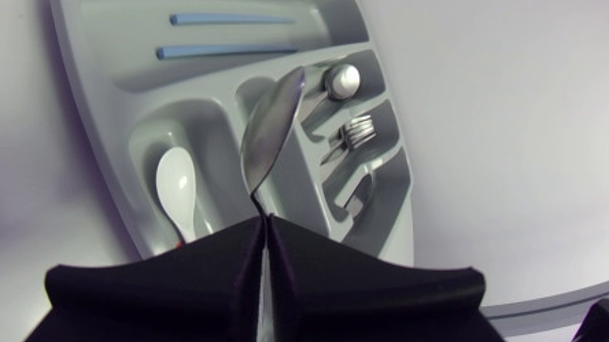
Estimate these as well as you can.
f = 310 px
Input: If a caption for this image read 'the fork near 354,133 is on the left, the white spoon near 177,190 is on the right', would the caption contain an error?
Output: yes
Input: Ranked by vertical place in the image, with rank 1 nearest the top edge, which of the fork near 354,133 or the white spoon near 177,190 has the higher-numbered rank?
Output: the white spoon
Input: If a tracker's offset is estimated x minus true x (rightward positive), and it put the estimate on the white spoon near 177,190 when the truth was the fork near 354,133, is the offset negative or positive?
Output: negative
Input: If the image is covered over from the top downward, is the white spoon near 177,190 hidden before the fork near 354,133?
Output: no
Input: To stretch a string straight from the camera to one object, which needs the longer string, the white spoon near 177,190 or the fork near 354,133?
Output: the fork
